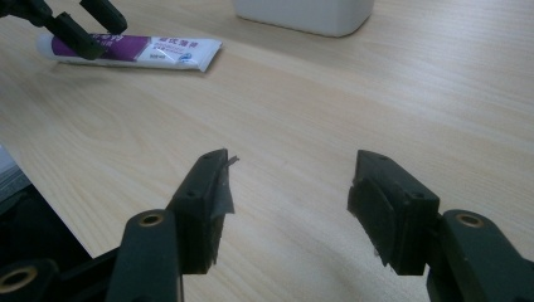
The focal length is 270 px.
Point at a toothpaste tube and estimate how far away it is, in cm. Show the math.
Position in the image: (132, 50)
Edge pixels: (127, 66), (129, 35)
Span in pixels = √((129 − 127)² + (66 − 35)²) = 31 px
Real span ≈ 3.2 cm
Depth = focal length × real span / span in pixels = 270 × 3.2 / 31 = 27.9 cm
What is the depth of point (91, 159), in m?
0.206
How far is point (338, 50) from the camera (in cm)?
24.1
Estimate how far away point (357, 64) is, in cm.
22.6
